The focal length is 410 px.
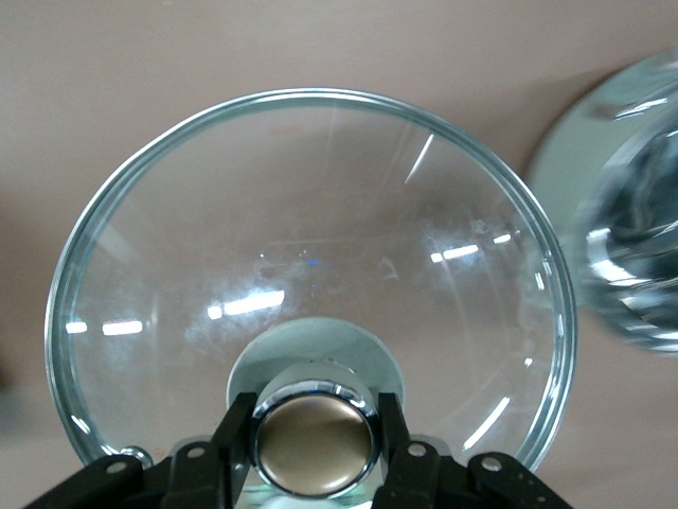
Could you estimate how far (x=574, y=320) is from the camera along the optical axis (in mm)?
202

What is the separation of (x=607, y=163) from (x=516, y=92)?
140 millimetres

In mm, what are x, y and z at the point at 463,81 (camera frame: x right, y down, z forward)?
(118, -173, 396)

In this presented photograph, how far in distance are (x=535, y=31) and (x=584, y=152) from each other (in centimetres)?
13.7

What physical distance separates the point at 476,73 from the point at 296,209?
0.281 m

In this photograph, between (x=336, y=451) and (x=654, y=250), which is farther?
(x=654, y=250)

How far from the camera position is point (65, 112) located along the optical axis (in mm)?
430

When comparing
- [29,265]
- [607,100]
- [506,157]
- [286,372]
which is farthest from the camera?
[29,265]

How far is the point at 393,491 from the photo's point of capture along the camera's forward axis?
0.091m

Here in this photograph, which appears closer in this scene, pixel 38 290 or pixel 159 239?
pixel 159 239

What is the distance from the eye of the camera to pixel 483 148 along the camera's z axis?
0.192 m

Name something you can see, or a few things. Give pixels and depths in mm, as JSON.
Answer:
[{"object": "pot", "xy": [636, 212], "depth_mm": 330}]

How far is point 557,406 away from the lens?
198mm

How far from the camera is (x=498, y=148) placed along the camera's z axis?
422 millimetres

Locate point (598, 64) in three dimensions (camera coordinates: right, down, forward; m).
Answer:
(0.241, -0.184, 0.384)

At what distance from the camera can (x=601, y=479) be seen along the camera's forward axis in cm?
62.7

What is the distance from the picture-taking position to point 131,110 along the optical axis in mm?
425

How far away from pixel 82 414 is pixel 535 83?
1.451 feet
